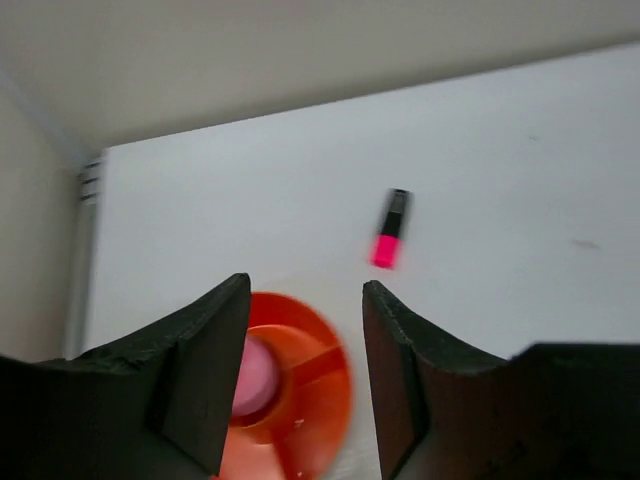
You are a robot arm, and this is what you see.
The scene depth at the spot at pixel [55, 304] is 0.45 metres.
The range from the camera to the spot at pixel [523, 208] is 0.46 metres.
Looking through the camera, the spot at pixel [335, 167] is about 0.51 metres away.
Seen from the camera, the spot at pixel [169, 120] lies at a depth of 0.56 metres.
